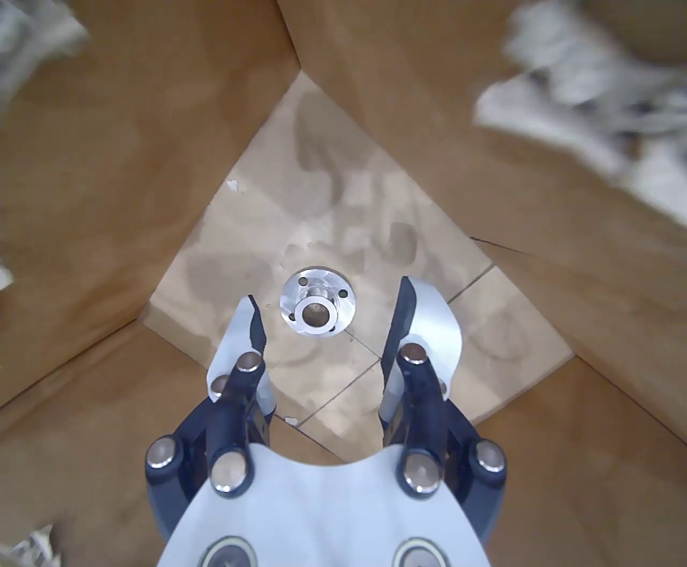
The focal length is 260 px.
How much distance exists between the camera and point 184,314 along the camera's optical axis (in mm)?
212

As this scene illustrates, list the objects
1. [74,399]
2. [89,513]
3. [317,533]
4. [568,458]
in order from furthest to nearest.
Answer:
[568,458] > [74,399] > [89,513] > [317,533]

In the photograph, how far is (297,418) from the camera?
246 millimetres

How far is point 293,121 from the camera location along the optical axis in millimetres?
165

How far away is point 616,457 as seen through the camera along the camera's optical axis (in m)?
0.16

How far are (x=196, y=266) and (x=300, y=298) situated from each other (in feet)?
0.28

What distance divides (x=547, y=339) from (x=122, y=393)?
0.32 metres

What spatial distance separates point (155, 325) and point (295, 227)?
0.15 m

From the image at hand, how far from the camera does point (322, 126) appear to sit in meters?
0.16

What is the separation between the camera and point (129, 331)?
0.670ft

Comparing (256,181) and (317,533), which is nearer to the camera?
(317,533)

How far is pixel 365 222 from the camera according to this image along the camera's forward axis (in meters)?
0.18

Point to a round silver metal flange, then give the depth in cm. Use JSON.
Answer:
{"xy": [318, 309], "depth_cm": 18.9}

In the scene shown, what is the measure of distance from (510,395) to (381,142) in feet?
0.78

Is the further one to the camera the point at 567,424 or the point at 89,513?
the point at 567,424

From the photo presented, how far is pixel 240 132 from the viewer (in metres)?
0.15

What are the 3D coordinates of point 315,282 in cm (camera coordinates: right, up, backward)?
(-1.8, -0.3, -19.2)

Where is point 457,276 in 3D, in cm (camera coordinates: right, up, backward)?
(8.7, 0.2, -19.5)
